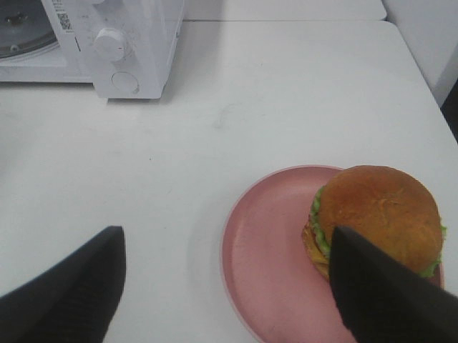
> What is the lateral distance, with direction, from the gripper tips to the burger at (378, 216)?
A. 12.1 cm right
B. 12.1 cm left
A.
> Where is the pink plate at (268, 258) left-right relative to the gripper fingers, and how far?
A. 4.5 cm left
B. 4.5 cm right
B.
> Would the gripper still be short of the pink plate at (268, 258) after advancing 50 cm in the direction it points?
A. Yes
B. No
B.
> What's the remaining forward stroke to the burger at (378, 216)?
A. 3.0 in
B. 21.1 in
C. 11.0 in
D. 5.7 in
D.
